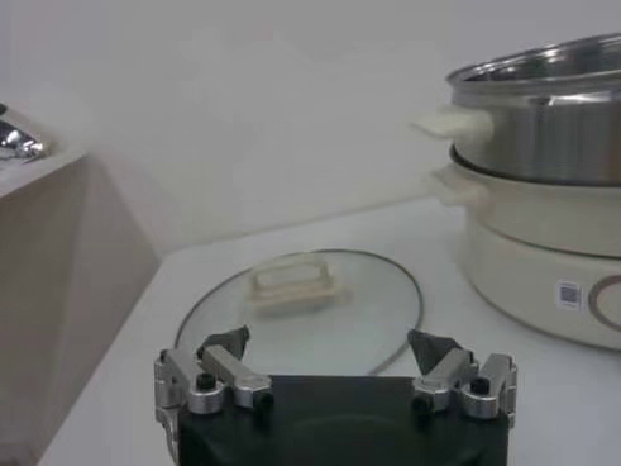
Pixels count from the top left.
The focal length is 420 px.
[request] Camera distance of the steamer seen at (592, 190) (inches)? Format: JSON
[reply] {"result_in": 10.7}
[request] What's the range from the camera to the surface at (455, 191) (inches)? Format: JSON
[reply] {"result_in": 14.3}
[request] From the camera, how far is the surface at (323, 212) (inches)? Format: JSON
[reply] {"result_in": 28.0}
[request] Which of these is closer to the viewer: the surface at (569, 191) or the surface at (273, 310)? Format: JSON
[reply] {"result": "surface at (569, 191)"}
